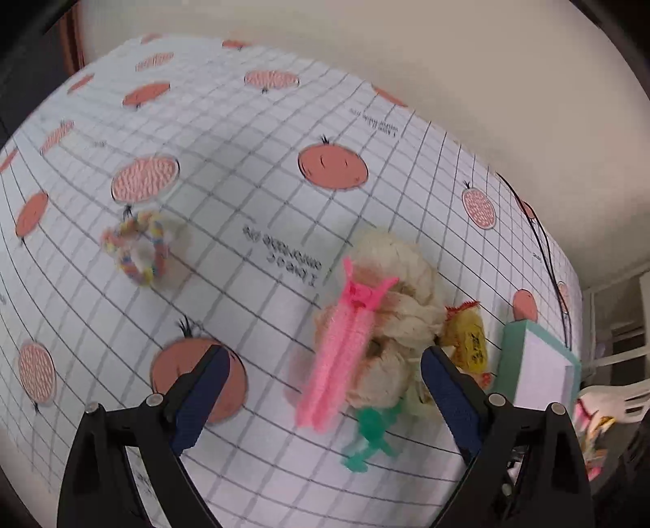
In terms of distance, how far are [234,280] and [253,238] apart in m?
0.04

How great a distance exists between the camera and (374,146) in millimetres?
246

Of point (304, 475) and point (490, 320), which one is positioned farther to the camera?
point (490, 320)

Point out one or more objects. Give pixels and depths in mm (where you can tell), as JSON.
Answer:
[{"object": "green clip", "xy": [372, 439], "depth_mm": 143}, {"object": "cream scrunchie", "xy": [400, 276]}, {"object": "grid-patterned tablecloth", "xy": [252, 134], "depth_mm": 211}, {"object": "multicoloured hair tie", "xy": [138, 252]}, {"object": "pink hair clip", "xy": [337, 358], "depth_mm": 133}, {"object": "yellow snack packet", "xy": [469, 341], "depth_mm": 171}]

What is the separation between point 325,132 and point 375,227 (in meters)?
0.12

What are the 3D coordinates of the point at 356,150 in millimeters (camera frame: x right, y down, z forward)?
(34, -135, 237)

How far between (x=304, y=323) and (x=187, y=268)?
9.4 centimetres

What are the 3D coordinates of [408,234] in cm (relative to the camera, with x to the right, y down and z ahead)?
(7.8, -4.2, 21.9)

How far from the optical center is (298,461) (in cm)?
14.0

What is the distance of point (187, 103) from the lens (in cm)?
20.7

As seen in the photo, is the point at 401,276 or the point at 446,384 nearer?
the point at 446,384

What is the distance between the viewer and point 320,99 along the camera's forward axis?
0.833ft

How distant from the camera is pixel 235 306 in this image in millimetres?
163

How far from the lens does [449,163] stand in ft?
0.91

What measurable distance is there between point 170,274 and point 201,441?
12.0cm

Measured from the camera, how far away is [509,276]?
9.75 inches

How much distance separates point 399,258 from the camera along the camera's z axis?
0.16 meters

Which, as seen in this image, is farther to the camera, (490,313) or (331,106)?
(331,106)
